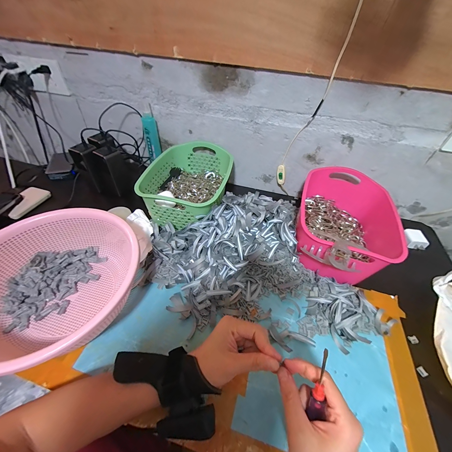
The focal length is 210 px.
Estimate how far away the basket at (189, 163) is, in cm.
57.6
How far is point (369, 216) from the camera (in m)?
0.421
